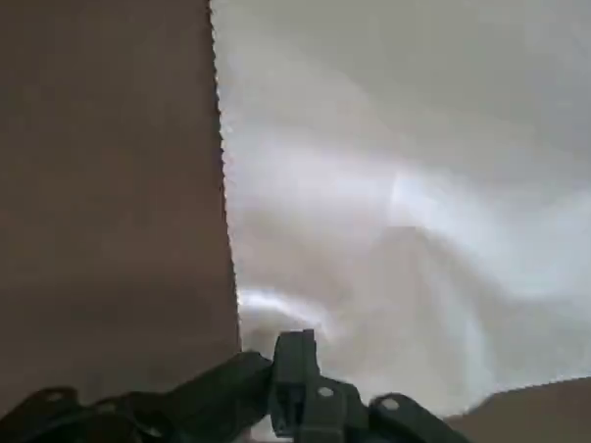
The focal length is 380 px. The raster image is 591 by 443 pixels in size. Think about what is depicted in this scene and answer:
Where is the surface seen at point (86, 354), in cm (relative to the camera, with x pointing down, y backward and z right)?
(6.6, -18.4, -10.3)

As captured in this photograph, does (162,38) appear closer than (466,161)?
Yes

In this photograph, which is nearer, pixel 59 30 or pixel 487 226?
pixel 59 30

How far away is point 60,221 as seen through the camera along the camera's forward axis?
0.174 m

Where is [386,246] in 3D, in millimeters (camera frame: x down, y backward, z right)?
(14, -216, 52)

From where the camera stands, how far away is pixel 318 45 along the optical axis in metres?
0.195

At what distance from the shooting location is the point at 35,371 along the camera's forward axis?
179 millimetres

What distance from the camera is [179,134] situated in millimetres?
184

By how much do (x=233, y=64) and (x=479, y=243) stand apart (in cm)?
17.4

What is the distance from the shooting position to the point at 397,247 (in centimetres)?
21.8

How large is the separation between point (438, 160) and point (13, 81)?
214 mm

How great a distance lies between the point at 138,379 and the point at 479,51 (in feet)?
0.855

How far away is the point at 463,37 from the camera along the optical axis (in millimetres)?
217

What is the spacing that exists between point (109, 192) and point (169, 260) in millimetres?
43

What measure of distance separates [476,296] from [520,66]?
0.141 meters

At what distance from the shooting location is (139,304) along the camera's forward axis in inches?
7.37

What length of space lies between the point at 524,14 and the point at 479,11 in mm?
30

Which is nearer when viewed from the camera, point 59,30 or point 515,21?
point 59,30

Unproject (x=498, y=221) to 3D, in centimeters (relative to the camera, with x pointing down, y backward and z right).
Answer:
(0.0, -23.3, 12.5)

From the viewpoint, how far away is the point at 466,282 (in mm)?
231

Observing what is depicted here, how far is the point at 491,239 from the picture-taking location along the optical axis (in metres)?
0.233
